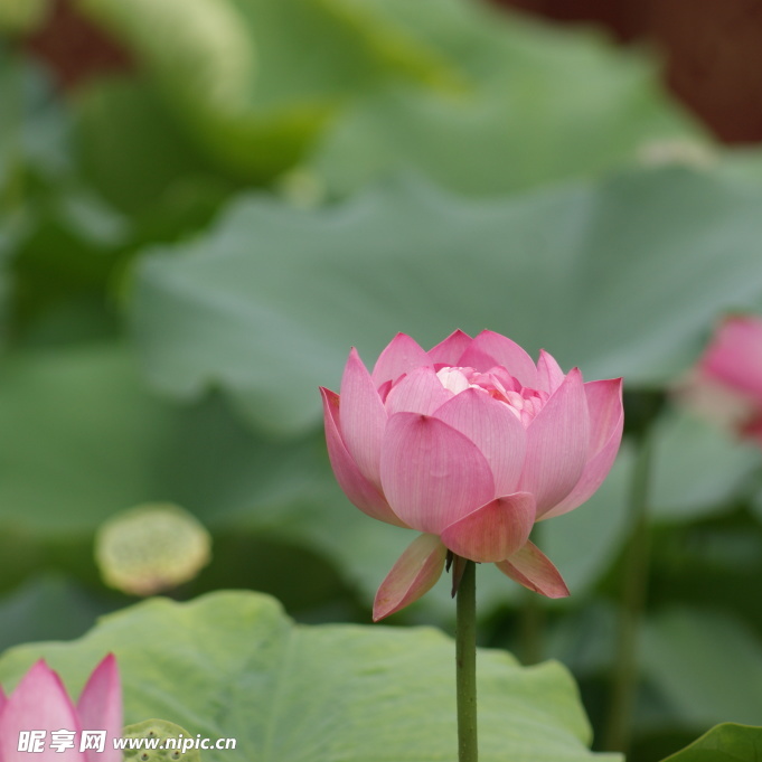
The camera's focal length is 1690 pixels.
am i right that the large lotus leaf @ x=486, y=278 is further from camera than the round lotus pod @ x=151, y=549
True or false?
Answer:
True
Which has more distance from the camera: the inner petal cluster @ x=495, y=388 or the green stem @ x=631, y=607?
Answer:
The green stem
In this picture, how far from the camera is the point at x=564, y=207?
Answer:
1202 millimeters
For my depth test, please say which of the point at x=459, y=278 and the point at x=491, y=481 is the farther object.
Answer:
The point at x=459, y=278
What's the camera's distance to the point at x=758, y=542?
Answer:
1238 millimeters
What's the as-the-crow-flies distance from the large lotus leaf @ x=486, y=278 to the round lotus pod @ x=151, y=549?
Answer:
327 millimeters
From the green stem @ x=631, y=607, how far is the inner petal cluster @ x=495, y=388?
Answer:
435 millimeters
